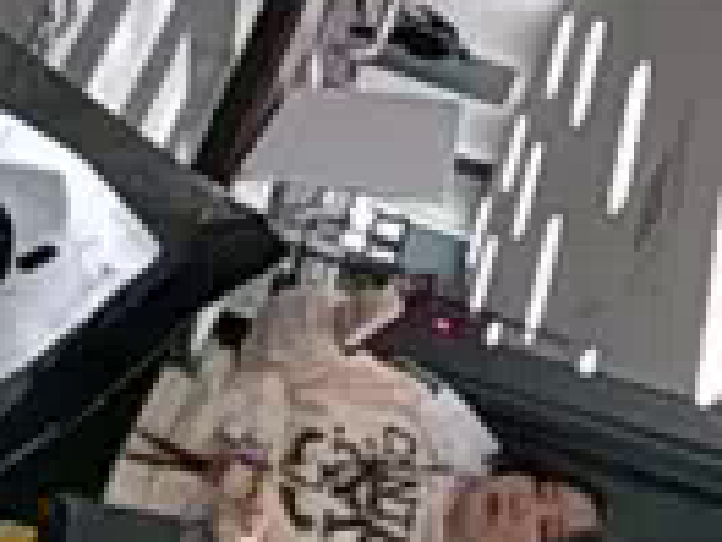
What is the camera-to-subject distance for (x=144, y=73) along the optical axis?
15.655 feet

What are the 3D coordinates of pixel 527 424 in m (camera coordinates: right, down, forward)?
(0.273, 0.249, 2.006)

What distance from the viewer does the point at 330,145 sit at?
4.719 ft

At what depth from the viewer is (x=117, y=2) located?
160.42 inches

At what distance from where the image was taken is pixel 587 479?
1.892 meters

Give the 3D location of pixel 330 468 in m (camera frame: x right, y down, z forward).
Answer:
(-0.043, 0.268, 1.667)

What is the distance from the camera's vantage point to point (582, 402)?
2051 mm

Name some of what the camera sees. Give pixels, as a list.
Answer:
- packet (106, 413)

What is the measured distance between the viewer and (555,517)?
1754mm

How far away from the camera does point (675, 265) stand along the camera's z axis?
5.972 meters

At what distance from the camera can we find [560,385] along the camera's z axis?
2077mm
